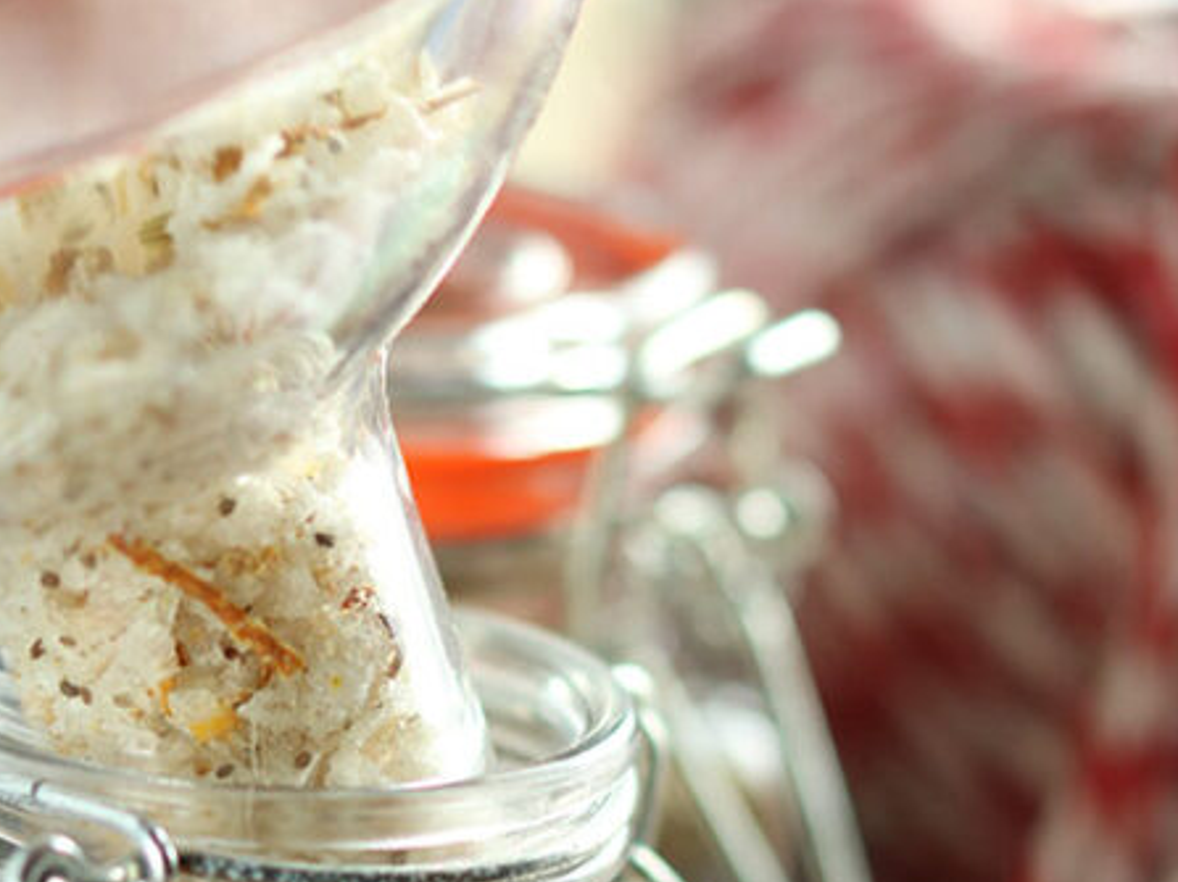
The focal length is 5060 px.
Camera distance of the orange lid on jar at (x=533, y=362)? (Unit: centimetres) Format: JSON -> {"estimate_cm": 33.9}
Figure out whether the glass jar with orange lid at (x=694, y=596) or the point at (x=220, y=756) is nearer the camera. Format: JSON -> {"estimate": "point at (x=220, y=756)"}
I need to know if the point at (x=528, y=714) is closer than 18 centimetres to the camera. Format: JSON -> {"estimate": false}
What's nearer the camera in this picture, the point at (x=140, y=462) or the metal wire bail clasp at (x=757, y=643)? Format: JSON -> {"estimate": "point at (x=140, y=462)"}
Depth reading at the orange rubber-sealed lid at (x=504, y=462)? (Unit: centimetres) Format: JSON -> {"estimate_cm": 34.0}
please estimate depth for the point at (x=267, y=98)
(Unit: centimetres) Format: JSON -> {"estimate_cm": 26.2}
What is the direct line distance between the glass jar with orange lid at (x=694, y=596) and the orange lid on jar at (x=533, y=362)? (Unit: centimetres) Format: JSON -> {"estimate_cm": 3.2}
